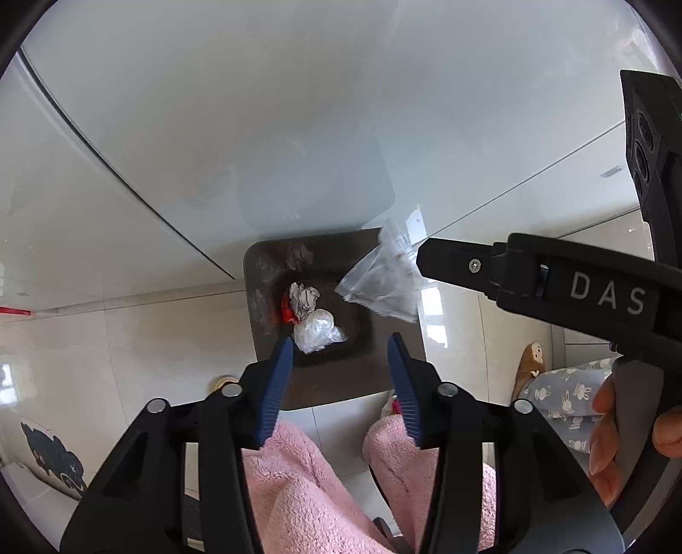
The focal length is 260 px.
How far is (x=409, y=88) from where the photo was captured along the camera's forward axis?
0.330ft

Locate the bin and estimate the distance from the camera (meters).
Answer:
(260, 272), 0.290 meters

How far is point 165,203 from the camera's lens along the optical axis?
167 millimetres

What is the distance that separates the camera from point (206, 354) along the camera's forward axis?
567 mm

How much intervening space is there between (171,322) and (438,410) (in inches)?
26.59

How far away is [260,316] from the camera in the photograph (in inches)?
11.01

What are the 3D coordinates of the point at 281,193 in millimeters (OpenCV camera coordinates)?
(-49, -66, 203)

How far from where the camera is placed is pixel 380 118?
12.5cm

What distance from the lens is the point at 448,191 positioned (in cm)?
25.1

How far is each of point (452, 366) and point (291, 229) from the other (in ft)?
2.12

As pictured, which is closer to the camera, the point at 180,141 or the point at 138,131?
the point at 138,131

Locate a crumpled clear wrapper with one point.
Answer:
(317,330)

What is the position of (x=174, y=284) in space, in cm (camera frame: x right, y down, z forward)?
(-37.1, 2.1, 50.0)

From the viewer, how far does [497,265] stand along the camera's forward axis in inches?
3.05

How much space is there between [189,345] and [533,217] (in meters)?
0.83

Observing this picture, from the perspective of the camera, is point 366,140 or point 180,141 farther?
point 366,140

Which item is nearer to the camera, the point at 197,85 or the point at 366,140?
the point at 197,85

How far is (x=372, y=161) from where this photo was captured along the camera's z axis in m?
0.17

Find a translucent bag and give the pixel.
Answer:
(383, 281)

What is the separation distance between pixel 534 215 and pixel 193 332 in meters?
0.80
